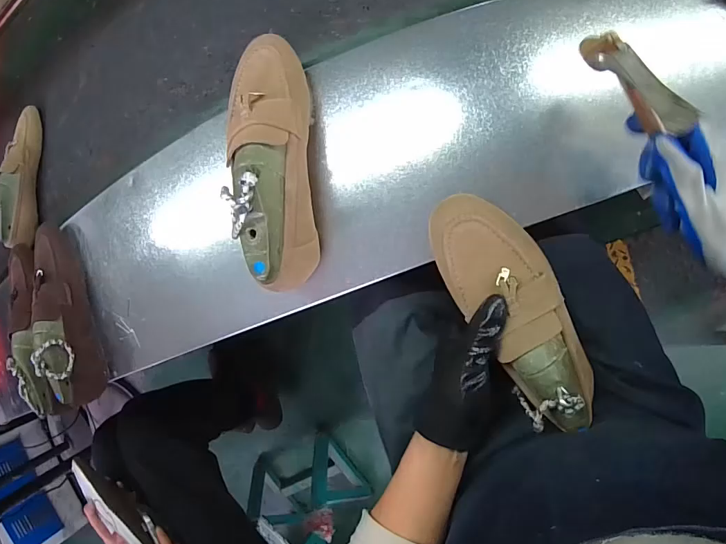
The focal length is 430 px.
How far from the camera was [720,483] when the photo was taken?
0.173 m

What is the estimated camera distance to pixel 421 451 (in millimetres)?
355

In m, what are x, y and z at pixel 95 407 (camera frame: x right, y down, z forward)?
(-1.029, 0.496, 1.312)

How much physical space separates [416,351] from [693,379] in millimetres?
973

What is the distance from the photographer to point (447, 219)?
13.48 inches

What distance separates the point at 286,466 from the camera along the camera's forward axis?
3.923 feet

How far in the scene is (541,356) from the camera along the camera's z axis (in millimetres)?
314

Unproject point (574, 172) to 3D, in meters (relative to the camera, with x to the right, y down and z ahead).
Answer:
(0.187, -0.091, 0.341)

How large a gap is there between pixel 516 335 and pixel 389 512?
20.4cm

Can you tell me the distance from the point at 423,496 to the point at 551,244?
0.895 feet

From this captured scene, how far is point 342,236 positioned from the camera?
39.7 centimetres

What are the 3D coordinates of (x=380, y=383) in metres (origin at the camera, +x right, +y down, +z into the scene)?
(0.016, 0.118, 0.443)

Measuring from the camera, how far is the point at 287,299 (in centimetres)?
42.1

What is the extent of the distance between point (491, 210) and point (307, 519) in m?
0.856

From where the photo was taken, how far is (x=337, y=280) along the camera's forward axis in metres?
0.404

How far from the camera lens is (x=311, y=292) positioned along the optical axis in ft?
1.354
